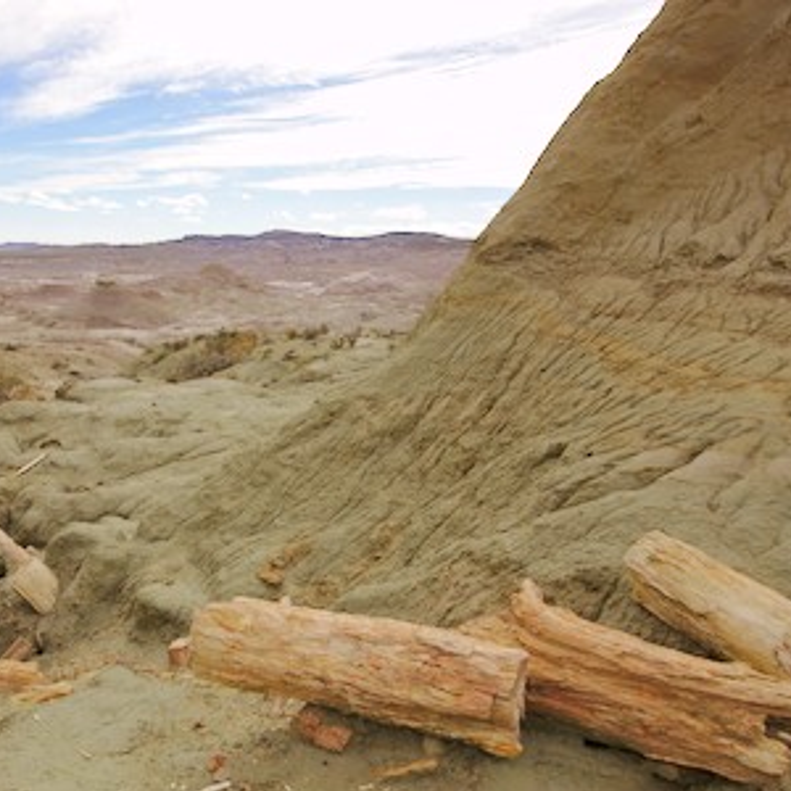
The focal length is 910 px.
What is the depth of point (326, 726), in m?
5.29
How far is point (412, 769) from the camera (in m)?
4.93
